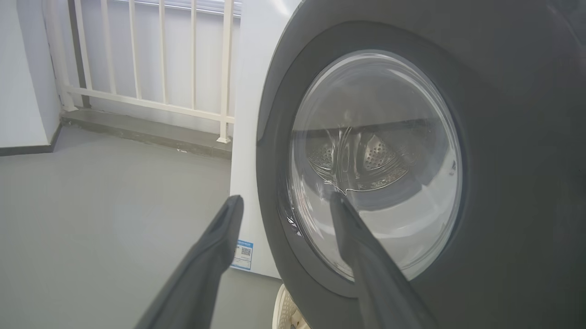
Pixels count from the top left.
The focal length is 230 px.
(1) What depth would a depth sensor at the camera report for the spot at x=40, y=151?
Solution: approximately 105.9 centimeters
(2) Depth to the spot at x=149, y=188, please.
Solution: approximately 95.1 centimeters
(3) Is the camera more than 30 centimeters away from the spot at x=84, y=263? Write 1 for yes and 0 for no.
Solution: 1
